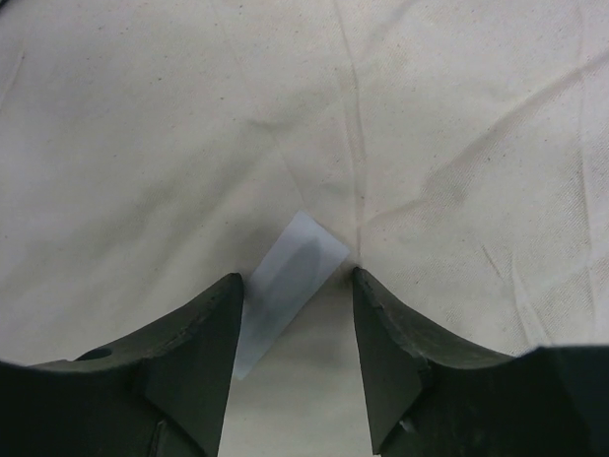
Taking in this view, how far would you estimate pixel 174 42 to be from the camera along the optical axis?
128 mm

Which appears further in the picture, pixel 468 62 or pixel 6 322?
pixel 6 322

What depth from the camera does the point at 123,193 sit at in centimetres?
14.1

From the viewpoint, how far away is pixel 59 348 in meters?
0.157

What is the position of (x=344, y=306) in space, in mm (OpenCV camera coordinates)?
(15, 30, 149)

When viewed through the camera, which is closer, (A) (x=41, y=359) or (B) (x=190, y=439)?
(B) (x=190, y=439)

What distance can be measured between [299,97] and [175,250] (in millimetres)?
71

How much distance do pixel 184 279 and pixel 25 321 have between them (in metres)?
0.068

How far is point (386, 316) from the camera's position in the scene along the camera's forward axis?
0.097m

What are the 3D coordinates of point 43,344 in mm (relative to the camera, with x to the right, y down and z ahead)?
(-105, 47, 157)

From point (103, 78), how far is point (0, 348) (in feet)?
0.383

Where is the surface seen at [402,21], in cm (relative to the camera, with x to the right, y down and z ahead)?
(3.2, -6.7, 12.4)

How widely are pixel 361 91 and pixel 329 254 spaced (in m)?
0.058

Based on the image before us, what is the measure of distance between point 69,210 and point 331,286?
0.101 meters

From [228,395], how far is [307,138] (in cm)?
8.5

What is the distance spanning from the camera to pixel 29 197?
14.2cm

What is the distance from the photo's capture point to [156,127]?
0.135m

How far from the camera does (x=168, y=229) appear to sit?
144 millimetres

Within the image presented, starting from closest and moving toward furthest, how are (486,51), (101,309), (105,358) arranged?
(105,358) < (486,51) < (101,309)

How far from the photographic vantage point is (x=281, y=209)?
141mm

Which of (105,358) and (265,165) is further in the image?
(265,165)

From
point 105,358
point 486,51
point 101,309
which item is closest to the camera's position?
point 105,358

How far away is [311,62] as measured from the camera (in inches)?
5.05
